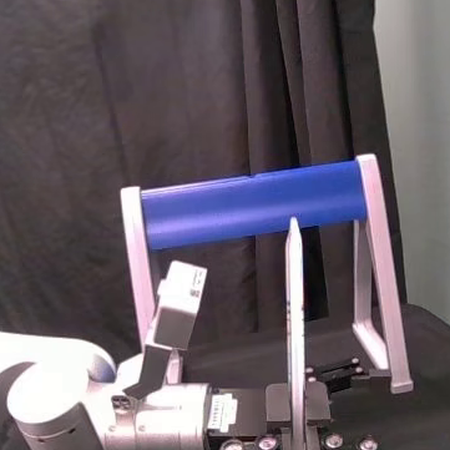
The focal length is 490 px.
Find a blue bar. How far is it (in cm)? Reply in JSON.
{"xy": [246, 206], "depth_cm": 56.8}
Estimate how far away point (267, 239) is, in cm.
111.5
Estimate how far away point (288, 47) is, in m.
0.980
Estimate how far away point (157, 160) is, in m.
1.252
